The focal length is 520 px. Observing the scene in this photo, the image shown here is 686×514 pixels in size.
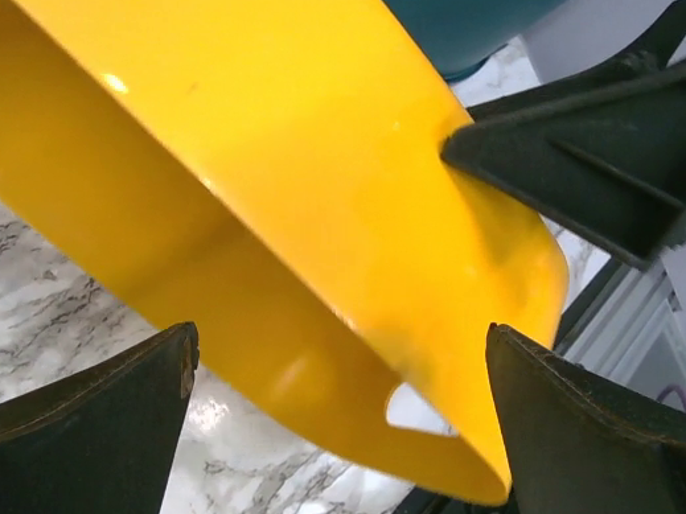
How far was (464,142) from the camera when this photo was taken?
7.32 inches

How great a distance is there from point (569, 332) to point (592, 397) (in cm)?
48.5

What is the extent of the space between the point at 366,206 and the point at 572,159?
0.08m

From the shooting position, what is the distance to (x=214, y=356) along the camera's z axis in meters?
0.33

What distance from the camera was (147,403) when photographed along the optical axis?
11.5cm

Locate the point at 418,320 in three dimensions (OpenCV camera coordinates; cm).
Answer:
(2.4, 2.1, 16.6)

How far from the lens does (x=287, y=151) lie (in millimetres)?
146

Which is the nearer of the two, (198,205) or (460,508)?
(198,205)

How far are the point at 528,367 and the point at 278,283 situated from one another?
0.809 ft

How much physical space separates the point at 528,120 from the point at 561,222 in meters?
0.04

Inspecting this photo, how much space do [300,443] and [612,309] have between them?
400mm

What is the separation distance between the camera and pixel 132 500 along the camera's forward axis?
0.11 m

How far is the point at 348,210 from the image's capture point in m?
0.16

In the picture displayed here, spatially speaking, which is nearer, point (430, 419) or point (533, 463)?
point (533, 463)

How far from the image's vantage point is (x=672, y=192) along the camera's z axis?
0.17 m

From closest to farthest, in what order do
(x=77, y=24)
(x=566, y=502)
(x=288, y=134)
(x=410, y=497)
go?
(x=566, y=502) < (x=77, y=24) < (x=288, y=134) < (x=410, y=497)

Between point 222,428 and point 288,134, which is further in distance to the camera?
point 222,428

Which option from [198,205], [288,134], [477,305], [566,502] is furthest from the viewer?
[198,205]

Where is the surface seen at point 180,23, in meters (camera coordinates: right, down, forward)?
(-0.041, -0.059, 0.134)

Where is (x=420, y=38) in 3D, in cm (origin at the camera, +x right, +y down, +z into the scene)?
(6.1, -16.9, 40.3)

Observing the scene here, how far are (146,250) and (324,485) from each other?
203mm

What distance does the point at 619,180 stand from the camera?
17.3cm

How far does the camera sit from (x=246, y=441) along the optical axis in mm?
338
